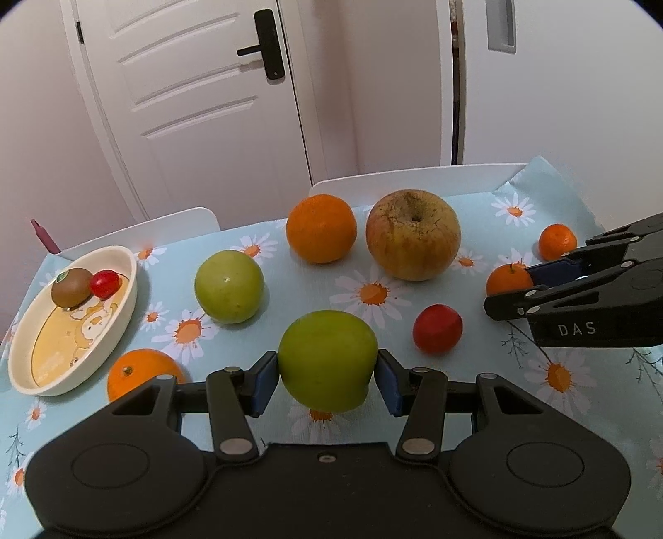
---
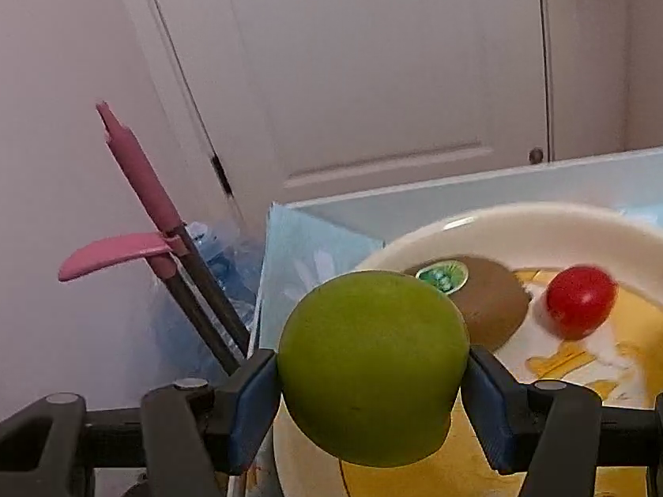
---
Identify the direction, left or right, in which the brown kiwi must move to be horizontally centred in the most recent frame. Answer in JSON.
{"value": "left"}
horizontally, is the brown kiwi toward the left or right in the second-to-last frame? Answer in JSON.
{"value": "left"}
